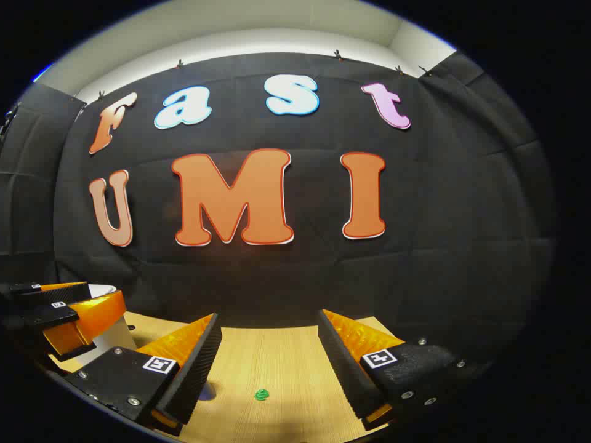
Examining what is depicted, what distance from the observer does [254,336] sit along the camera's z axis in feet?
1.846

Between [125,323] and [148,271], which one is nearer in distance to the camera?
[125,323]

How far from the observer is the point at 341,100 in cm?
61.1

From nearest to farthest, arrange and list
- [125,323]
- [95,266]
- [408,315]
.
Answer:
1. [125,323]
2. [95,266]
3. [408,315]

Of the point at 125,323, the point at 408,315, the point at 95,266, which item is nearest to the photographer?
the point at 125,323

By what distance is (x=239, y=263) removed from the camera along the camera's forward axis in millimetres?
572

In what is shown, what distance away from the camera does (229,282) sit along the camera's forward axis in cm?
57.4

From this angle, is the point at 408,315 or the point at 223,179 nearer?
the point at 223,179

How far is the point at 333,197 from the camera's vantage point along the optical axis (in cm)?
59.8

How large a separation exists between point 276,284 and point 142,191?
58.7 cm

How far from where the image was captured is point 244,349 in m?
0.482

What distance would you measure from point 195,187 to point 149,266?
360 mm

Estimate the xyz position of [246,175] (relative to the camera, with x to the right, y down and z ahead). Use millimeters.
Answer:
(-142, -159, 560)

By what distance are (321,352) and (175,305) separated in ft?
1.767

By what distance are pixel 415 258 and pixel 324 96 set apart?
763 millimetres

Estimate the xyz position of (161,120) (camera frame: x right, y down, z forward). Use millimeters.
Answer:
(-486, -452, 531)

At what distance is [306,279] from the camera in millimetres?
604

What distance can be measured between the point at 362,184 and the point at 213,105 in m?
0.610

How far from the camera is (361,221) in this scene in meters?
0.611

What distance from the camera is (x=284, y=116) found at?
0.583 metres

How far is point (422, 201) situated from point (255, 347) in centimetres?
82.0

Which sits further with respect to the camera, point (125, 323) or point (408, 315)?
point (408, 315)

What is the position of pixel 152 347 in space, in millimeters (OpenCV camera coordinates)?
(-75, 81, 66)
